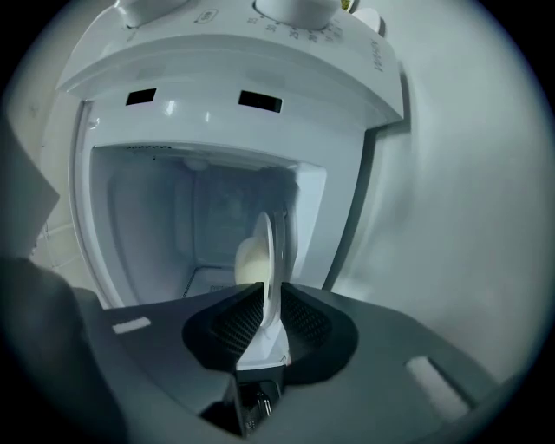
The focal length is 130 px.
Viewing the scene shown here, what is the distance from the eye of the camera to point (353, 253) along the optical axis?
111 mm

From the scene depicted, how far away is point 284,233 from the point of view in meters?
0.138

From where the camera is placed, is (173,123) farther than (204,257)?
No

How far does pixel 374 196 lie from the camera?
9.5 centimetres

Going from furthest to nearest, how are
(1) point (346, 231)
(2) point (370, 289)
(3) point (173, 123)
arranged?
(1) point (346, 231) → (2) point (370, 289) → (3) point (173, 123)

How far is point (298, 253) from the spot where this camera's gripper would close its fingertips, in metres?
0.037

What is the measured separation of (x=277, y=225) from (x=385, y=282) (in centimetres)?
11.2

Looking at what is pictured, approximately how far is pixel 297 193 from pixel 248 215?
23.5 centimetres

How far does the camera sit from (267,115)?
67mm

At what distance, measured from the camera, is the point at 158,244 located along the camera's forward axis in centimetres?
18.8

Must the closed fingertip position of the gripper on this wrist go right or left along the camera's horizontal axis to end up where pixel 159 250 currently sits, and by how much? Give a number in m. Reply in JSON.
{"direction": "left", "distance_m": 0.206}

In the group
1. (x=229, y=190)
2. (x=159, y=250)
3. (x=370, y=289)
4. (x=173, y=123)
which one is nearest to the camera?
(x=173, y=123)

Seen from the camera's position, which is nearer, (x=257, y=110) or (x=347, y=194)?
(x=257, y=110)

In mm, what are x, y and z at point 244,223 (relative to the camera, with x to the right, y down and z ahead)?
(-83, 8, 350)

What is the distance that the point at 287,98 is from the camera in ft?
0.210

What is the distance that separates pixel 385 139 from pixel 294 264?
137mm

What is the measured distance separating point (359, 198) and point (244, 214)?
0.928 ft

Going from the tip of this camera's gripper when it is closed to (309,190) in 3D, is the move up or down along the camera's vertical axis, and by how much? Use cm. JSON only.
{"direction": "up", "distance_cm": 7.8}

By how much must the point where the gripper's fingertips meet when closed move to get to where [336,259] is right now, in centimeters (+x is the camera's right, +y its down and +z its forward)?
(7.1, -1.2, 2.0)

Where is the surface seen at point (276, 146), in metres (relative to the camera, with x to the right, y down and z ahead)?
(0.000, -0.045, 0.075)

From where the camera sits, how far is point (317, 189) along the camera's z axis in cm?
9.4

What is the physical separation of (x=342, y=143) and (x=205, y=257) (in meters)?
0.412

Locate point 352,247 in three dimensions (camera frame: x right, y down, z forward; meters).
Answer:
(0.073, 0.026, 0.113)

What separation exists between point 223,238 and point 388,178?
0.368 m

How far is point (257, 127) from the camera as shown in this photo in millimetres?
69

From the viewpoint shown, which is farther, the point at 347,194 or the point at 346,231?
the point at 346,231

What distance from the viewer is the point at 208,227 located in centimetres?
33.6
